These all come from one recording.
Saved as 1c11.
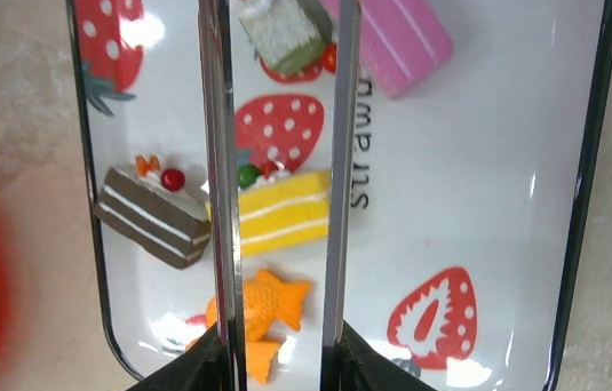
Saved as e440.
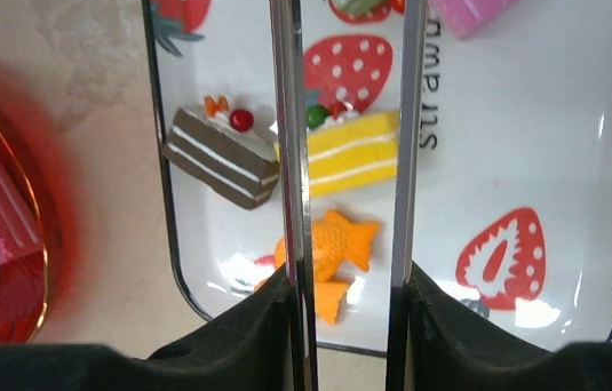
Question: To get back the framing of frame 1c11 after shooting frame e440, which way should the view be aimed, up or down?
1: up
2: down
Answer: 1

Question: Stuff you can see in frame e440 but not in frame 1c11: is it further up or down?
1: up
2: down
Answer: 2

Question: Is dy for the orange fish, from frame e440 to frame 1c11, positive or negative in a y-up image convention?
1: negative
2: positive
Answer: 1

